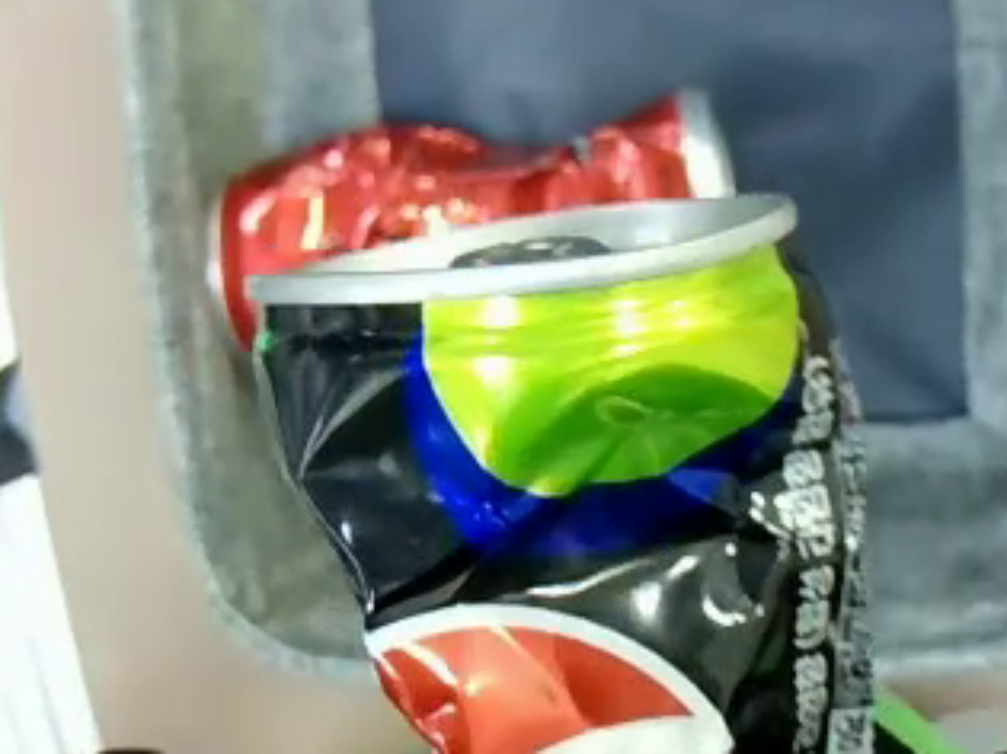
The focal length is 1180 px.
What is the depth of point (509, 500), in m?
0.09
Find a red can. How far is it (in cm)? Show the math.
Position in the image: (375, 183)
Opposite edges: (208, 270), (707, 109)
Apparent size = √((707 − 208)² + (270 − 109)²) = 524 px
True size ≈ 12.6 cm
Distance from the camera = focal length × true size / apparent size = 1180 × 12.6 / 524 = 28.4 cm
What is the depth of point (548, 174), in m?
0.27
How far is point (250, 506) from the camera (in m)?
0.29
